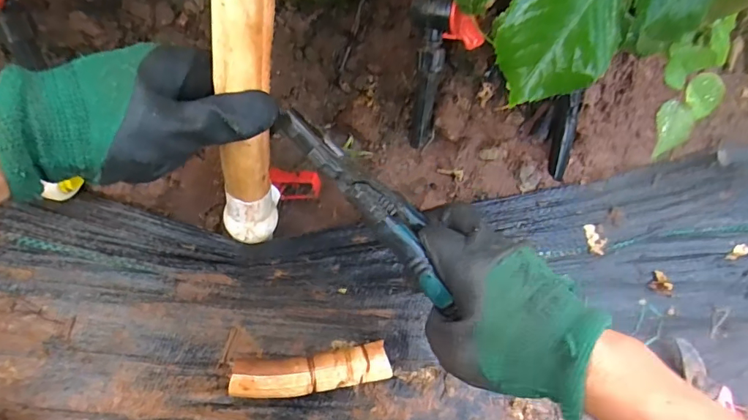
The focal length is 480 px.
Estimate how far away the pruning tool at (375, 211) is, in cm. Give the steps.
Opposite edges: (279, 112), (454, 306)
True span across the line of sight ~ 16.3 cm
Apparent span = sqrt((454 - 279)**2 + (306 - 112)**2) = 261 px
Distance from the camera = focal length * true span / apparent span = 480 * 16.3 / 261 = 30.0 cm
